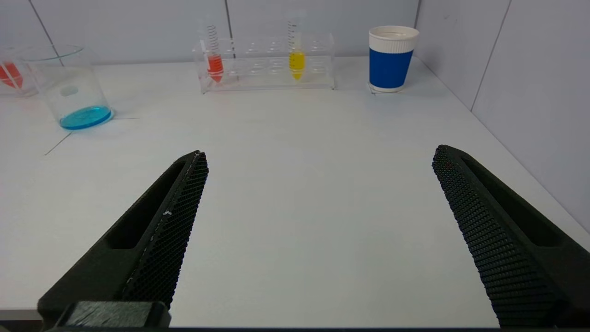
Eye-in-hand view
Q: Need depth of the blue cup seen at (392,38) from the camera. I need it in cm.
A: 44.9
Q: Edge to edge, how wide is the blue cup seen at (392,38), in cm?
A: 6.3
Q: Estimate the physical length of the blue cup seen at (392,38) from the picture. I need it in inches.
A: 4.3
